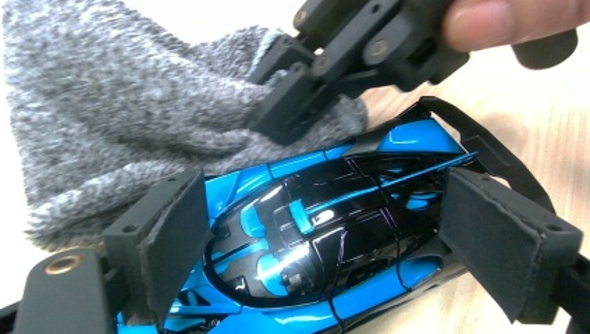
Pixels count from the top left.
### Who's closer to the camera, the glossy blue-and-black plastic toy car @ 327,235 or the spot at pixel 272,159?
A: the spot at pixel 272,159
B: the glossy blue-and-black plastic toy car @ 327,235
B

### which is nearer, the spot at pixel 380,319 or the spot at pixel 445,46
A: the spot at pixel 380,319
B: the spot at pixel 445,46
B

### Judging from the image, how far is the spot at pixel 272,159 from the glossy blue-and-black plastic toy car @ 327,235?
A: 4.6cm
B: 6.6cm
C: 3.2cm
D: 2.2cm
A

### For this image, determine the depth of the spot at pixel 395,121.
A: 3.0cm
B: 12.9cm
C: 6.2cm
B

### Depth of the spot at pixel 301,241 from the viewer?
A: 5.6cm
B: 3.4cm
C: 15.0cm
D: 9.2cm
D

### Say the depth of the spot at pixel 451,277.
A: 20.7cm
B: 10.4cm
B

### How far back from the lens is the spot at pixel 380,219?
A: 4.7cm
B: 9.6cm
B

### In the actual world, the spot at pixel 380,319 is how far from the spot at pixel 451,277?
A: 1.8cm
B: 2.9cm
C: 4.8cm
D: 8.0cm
B

